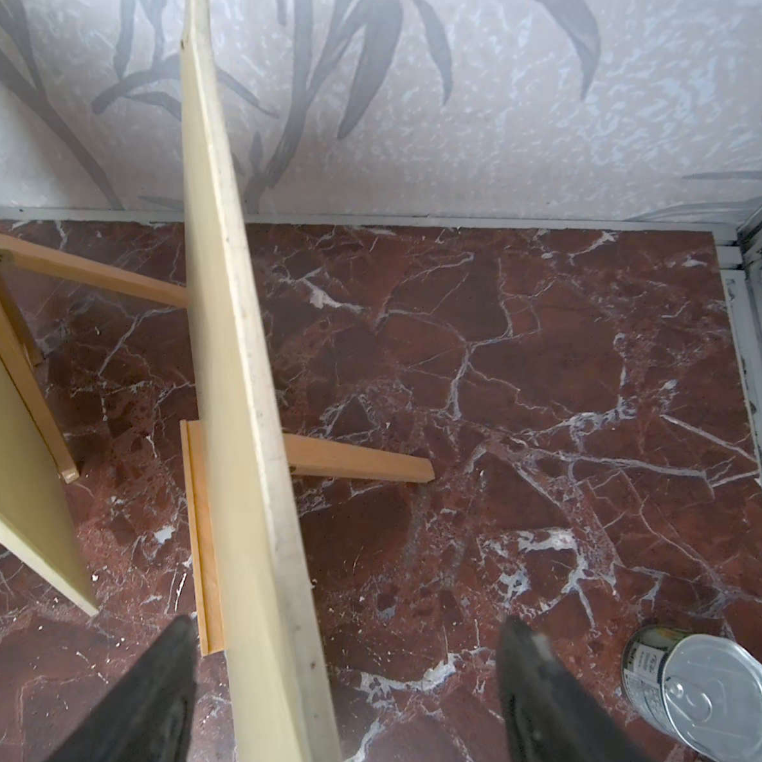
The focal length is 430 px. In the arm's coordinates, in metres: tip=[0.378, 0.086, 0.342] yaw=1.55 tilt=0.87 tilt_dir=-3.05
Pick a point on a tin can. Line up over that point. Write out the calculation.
Tin can: pixel (698, 687)
Spot straight below the gripper: (391, 595)
Gap right in the image ≈ 0.215 m
Gap up in the image ≈ -0.051 m
Image right, in the arm's axes = (cos(yaw), sin(yaw)) = (cos(1.55), sin(1.55)) = (0.021, 1.000)
Image up, in the arm's axes = (-sin(yaw), cos(yaw)) = (-1.000, 0.021)
Move = gap right * image right + gap up * image up = 0.215 * (0.021, 1.000) + (-0.051) * (-1.000, 0.021) = (0.056, 0.214) m
Goal = tip + move = (0.378, 0.086) + (0.056, 0.214) = (0.434, 0.300) m
Length of the move = sqrt(0.056^2 + 0.214^2) = 0.221 m
Lined up already (within 0.02 m)? 0.221 >= 0.02, so no
